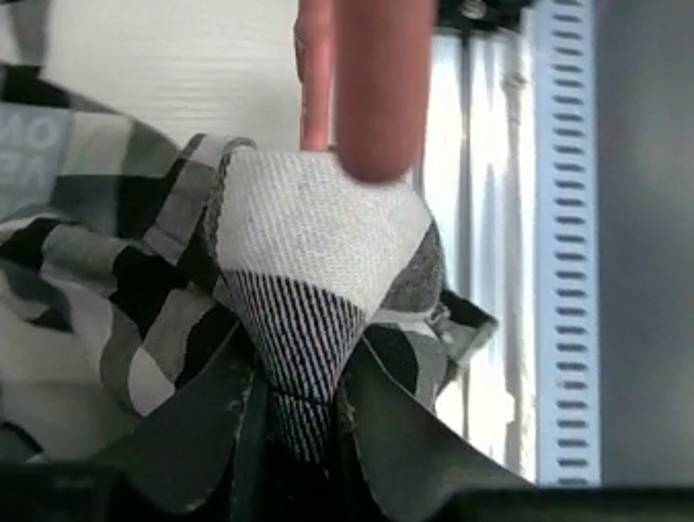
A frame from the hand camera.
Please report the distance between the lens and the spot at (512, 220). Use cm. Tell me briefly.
49 cm from the camera.
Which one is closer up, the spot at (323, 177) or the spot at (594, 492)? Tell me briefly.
The closer one is the spot at (594, 492).
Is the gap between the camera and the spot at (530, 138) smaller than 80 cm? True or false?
True.
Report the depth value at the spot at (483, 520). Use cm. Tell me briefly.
Roughly 4 cm.
